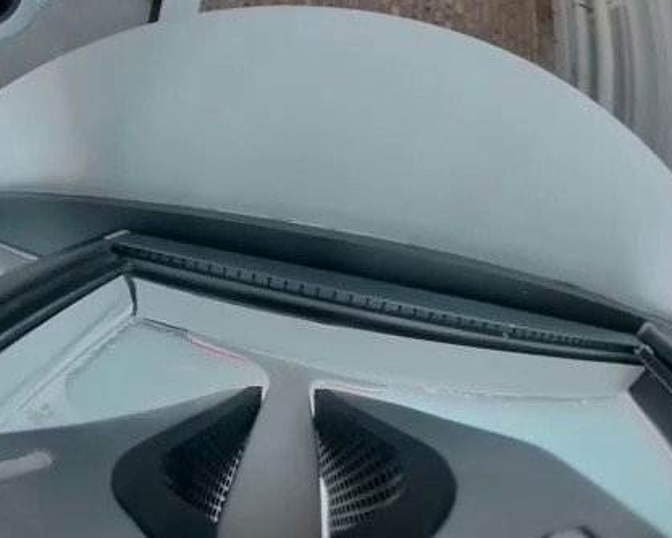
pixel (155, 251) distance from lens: 200 millimeters
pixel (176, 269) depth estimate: 206 millimeters
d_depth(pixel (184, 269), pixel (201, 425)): 144 millimeters
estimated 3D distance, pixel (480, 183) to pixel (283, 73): 254 millimeters
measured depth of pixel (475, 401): 227 millimeters
